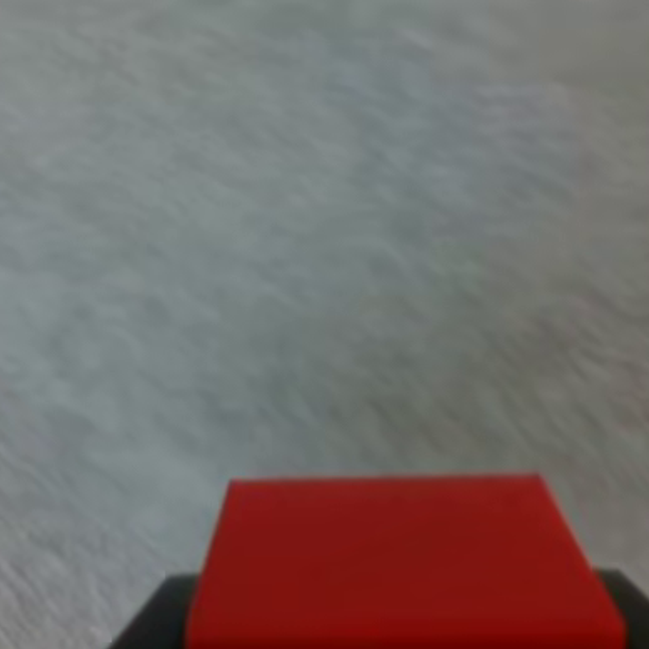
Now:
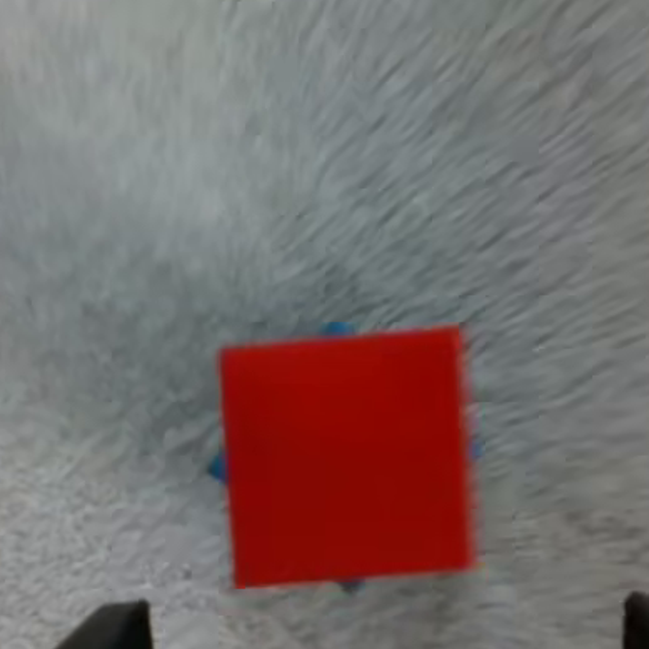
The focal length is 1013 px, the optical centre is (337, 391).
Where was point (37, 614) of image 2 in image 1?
out of view
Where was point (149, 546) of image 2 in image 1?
out of view
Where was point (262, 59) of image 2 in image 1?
out of view
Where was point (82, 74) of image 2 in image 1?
out of view
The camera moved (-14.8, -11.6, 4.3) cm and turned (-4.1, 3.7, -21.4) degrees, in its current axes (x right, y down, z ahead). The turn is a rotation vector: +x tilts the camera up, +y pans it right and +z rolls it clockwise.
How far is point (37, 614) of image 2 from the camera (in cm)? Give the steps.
Same point in image 1: out of view, so can't triangulate
Depth by eye ~ 22.9 cm
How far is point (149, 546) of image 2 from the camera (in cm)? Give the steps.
Same point in image 1: out of view, so can't triangulate
Depth by eye ~ 22.7 cm
